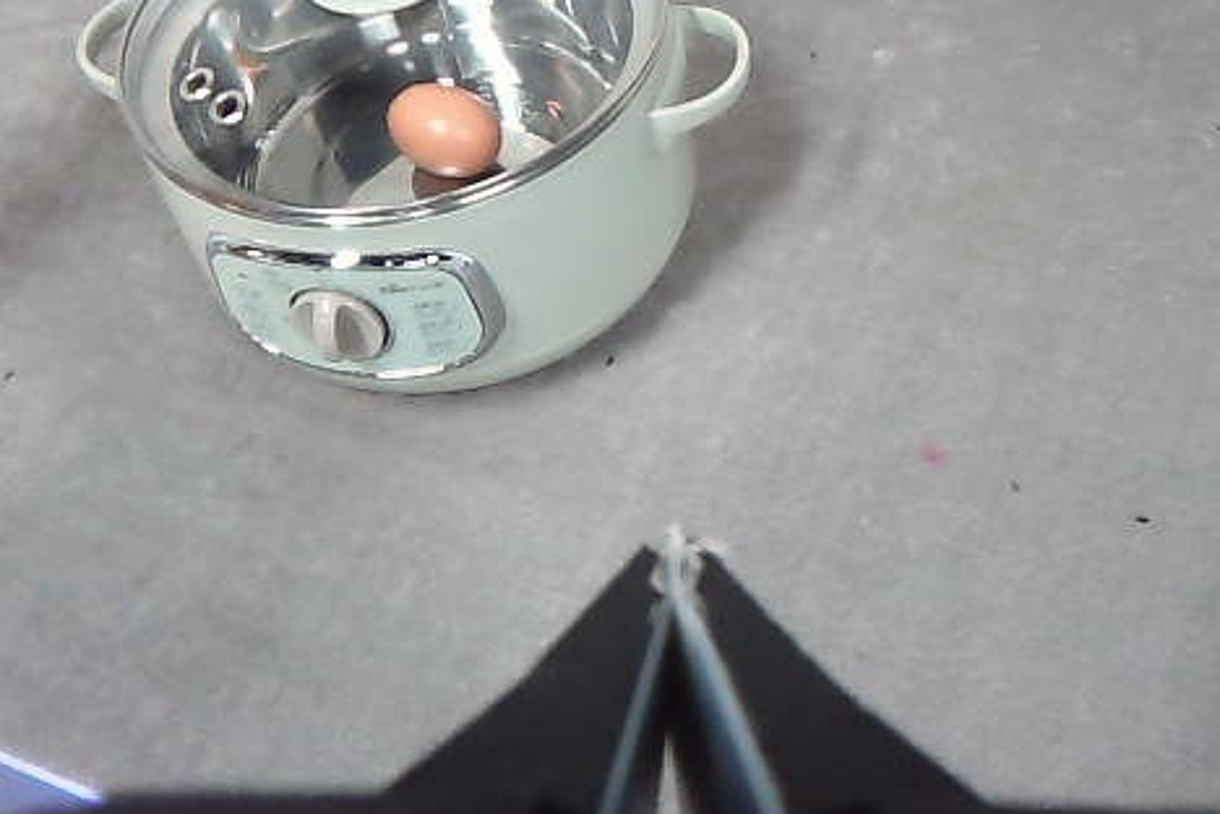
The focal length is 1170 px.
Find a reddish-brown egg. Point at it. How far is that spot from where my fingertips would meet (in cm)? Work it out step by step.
Where the fingertips would meet: at (684, 572), depth ~ 13.4 cm
Reddish-brown egg: at (447, 131), depth ~ 52.0 cm
Ahead = object depth - fingertip depth = 52.0 - 13.4 = 38.6 cm
Right of the fingertips ~ -10.5 cm
Down from the fingertips ~ -12.1 cm
Total distance = sqrt(ahead**2 + right**2 + down**2) = sqrt(38.6**2 + (-10.5)**2 + (-12.1)**2) = 41.8 cm
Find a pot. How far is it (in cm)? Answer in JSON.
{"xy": [428, 246], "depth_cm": 45.6}
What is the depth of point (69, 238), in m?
0.628
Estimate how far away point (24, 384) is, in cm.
57.4
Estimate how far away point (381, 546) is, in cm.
51.2
